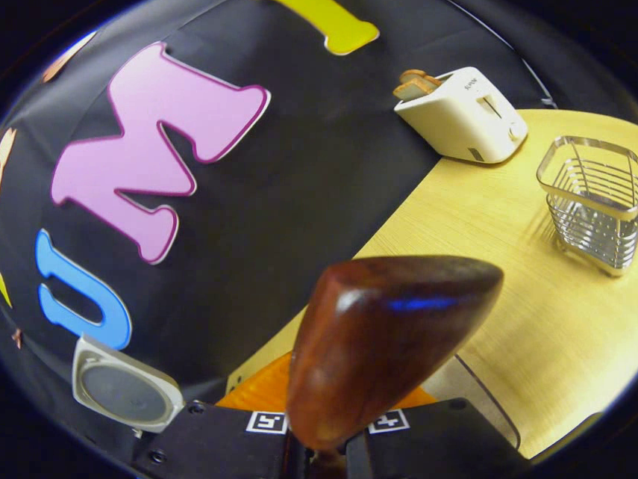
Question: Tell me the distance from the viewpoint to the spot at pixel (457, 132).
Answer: From the viewpoint of this photo, the spot at pixel (457, 132) is 291 millimetres away.

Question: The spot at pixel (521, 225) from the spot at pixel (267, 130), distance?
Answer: The distance separating the spot at pixel (521, 225) and the spot at pixel (267, 130) is roughly 386 millimetres.

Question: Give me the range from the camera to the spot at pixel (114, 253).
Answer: The distance from the camera to the spot at pixel (114, 253) is 300 millimetres.

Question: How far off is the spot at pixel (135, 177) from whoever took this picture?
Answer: In camera coordinates, the spot at pixel (135, 177) has a depth of 269 millimetres.

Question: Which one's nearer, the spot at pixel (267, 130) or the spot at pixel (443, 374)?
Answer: The spot at pixel (267, 130) and the spot at pixel (443, 374) differ in depth, and the closer of them is the spot at pixel (443, 374).

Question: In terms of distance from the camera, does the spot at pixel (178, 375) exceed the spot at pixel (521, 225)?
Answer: Yes

